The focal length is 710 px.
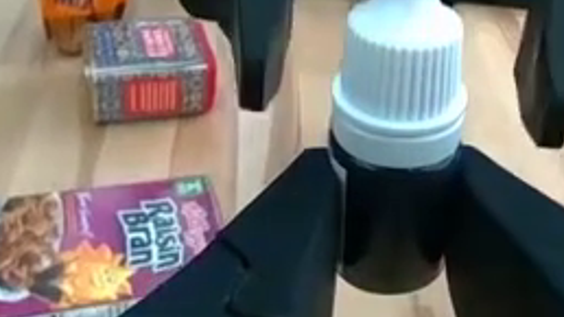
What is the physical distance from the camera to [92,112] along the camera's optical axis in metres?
0.475

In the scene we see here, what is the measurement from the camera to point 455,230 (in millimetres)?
95

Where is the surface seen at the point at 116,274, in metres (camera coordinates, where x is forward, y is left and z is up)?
(0.352, 0.077, -0.054)

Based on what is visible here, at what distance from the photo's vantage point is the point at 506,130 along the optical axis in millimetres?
533

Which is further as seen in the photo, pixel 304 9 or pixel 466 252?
pixel 304 9

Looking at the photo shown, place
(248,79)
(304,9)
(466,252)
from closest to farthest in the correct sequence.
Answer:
1. (466,252)
2. (248,79)
3. (304,9)

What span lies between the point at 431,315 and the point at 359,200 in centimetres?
32.7

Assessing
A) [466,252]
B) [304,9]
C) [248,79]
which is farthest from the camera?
[304,9]

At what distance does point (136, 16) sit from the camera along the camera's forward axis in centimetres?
59.2

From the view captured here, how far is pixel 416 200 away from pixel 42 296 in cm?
28.0

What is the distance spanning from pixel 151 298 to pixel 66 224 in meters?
0.316

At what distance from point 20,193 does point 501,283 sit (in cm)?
39.9

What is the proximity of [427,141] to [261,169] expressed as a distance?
1.267 ft

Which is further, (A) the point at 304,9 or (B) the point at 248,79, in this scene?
(A) the point at 304,9

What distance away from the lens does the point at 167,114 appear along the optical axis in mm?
493

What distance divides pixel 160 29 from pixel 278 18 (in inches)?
15.61

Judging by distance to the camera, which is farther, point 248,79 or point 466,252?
point 248,79

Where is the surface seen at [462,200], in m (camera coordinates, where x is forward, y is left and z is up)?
(0.091, -0.023, -0.005)

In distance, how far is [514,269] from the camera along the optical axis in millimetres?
74

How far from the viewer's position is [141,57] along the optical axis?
47.2 centimetres

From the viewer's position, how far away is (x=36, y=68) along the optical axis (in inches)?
20.62

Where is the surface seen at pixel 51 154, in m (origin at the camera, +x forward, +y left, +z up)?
(0.461, 0.144, 0.004)

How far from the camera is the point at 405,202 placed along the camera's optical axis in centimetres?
9.3
